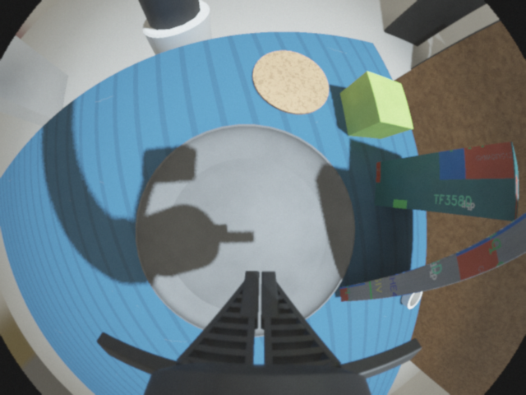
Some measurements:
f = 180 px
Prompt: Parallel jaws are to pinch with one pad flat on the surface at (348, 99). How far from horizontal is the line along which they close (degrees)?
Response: 0 deg

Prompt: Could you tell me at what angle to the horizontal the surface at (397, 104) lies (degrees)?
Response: 0 deg

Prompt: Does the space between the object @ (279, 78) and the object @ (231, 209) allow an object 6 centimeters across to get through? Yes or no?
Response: No

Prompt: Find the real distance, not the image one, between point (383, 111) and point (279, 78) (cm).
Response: 11 centimeters

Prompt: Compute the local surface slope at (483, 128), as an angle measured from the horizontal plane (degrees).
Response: 90 deg

